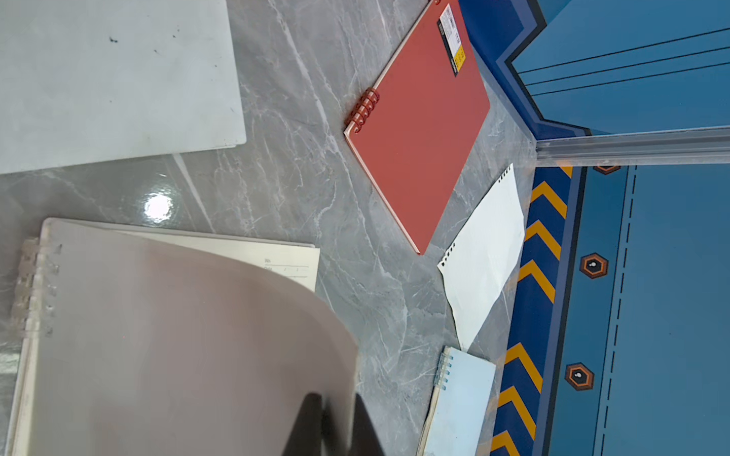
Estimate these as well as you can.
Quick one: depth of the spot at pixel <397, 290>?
393 millimetres

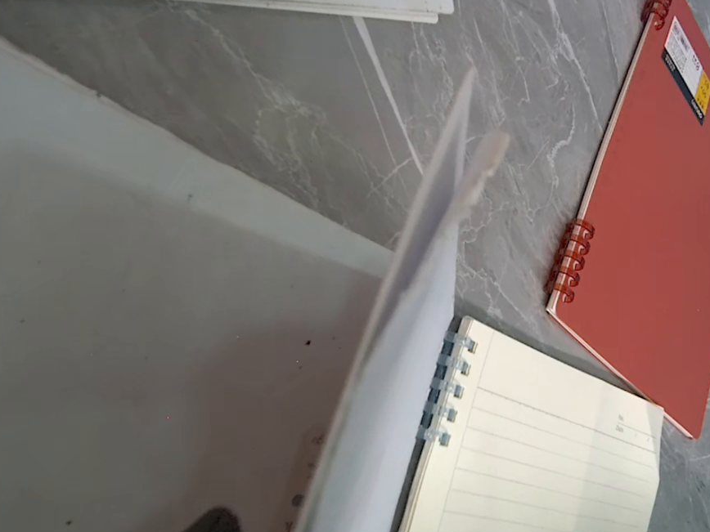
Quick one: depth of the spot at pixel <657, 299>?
328 millimetres

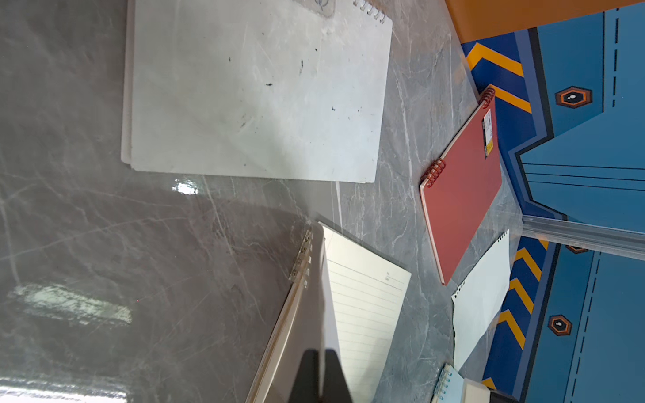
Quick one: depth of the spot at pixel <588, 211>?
675 millimetres

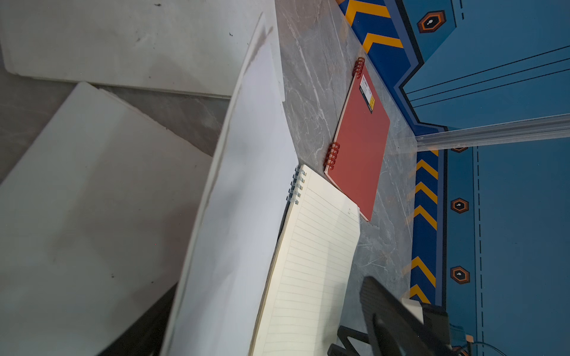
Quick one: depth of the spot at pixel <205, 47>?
182 millimetres

